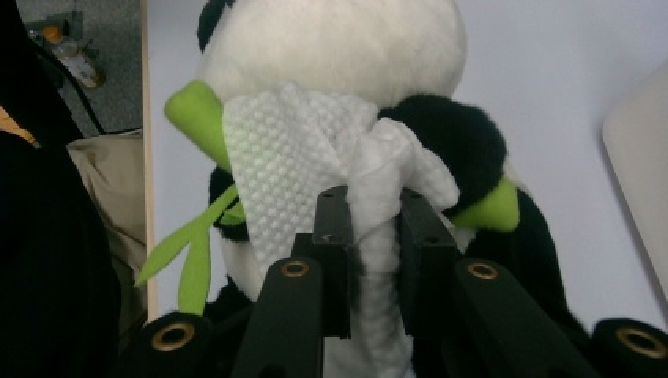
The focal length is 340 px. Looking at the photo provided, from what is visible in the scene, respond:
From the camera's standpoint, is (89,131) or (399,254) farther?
(89,131)

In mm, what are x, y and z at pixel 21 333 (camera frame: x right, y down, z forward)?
(-226, 105, 247)

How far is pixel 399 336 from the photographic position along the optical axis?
0.09 m

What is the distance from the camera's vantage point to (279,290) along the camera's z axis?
6.3 cm

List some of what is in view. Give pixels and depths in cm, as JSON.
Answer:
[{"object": "bunched white wipe", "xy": [315, 158], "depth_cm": 10.6}]

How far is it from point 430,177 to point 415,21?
6.8 cm

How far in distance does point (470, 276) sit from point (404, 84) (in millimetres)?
95

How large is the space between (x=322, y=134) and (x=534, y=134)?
0.23 metres

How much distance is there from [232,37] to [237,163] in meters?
0.06

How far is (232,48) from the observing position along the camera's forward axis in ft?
0.45

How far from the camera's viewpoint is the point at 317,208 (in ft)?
0.29

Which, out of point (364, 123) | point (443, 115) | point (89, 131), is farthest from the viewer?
point (89, 131)

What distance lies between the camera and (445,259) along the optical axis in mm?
72

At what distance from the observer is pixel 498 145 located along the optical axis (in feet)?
0.39

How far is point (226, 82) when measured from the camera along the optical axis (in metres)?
0.14

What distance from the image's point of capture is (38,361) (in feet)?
0.82

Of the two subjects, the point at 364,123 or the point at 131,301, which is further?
the point at 131,301

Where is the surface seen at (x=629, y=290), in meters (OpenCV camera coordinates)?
(0.193, 0.066, 0.221)
